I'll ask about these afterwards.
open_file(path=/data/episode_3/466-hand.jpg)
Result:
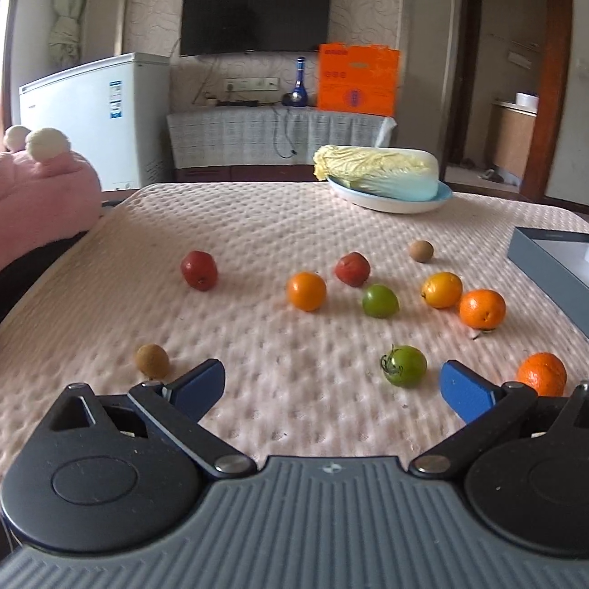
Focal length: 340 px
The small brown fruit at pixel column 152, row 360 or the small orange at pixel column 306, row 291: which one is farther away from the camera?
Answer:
small orange
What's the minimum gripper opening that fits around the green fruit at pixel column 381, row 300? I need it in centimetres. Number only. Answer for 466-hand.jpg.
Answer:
3.0
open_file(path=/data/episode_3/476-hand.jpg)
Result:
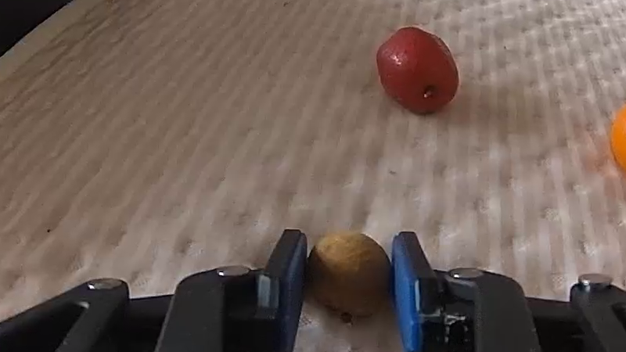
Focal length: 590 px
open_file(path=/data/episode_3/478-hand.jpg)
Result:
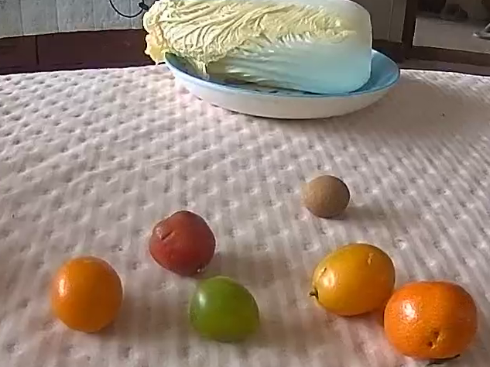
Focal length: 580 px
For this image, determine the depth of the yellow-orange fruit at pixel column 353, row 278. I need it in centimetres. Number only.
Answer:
24.6
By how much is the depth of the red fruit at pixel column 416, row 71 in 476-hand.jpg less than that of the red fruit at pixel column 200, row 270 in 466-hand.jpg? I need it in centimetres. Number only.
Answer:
4.4
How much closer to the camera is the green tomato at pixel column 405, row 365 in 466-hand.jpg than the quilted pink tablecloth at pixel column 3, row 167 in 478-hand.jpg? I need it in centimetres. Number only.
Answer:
16.6
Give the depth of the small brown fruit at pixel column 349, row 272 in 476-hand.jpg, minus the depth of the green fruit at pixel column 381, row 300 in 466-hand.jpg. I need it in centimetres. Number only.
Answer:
-12.1
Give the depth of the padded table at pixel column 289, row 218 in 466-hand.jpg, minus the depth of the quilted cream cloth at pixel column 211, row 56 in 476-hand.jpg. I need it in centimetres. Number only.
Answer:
16.7
